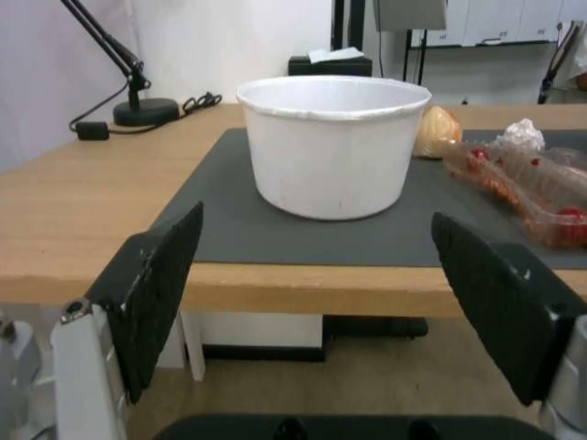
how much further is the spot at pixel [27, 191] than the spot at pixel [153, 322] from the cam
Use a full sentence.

Along the optical axis, the spot at pixel [27, 191] lies beyond the spot at pixel [153, 322] by 30.8 cm.

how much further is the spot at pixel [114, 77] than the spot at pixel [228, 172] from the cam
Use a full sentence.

Along the optical axis, the spot at pixel [114, 77] lies beyond the spot at pixel [228, 172] by 37.7 cm.

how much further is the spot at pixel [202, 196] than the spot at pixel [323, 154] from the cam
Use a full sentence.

Along the optical axis, the spot at pixel [202, 196] lies beyond the spot at pixel [323, 154] by 9.5 cm.

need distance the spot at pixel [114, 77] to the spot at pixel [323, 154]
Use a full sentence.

The 3D distance between the spot at pixel [114, 77] and the spot at pixel [323, 154] comes to 78.8 cm.

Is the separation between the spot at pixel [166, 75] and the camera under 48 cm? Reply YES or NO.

NO.

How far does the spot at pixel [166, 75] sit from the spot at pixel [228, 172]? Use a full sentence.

The distance of the spot at pixel [228, 172] from the spot at pixel [166, 75] is about 54.8 cm.

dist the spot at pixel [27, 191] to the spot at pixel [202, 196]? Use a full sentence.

The straight-line distance between the spot at pixel [27, 191] and the spot at pixel [202, 196] is 24.6 cm.

